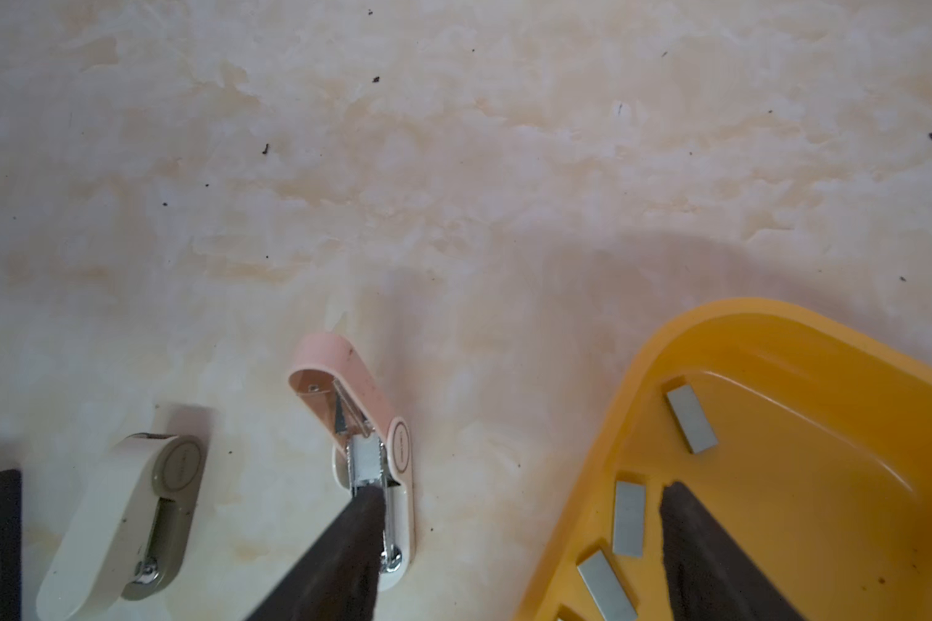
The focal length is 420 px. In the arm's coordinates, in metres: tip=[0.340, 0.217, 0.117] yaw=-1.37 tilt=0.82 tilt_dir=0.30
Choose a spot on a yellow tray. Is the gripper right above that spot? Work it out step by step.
Yellow tray: at (919, 512)
Going straight down, the gripper lands at: (537, 467)
Error right in the image ≈ 0.162 m
Error up in the image ≈ -0.016 m
Image right, in the arm's axes = (cos(yaw), sin(yaw)) = (cos(-1.37), sin(-1.37)) = (0.199, -0.980)
Image up, in the arm's axes = (-sin(yaw), cos(yaw)) = (0.980, 0.199)
Move = error right · image right + error up · image up = 0.162 · (0.199, -0.980) + (-0.016) · (0.980, 0.199) = (0.017, -0.162) m
Target = tip + move = (0.340, 0.217) + (0.017, -0.162) = (0.357, 0.055) m
Length of the move = √(0.017² + (-0.162)²) = 0.163 m
Lined up (within 0.02 m)? 0.163 ≥ 0.02, so no
